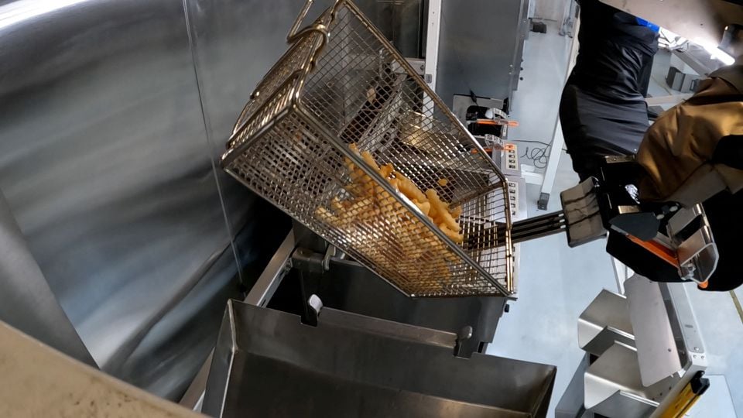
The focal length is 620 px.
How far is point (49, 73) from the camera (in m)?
0.902
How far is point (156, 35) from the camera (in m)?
1.088
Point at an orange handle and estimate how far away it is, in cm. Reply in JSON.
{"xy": [657, 250], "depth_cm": 97.7}
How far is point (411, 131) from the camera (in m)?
1.383
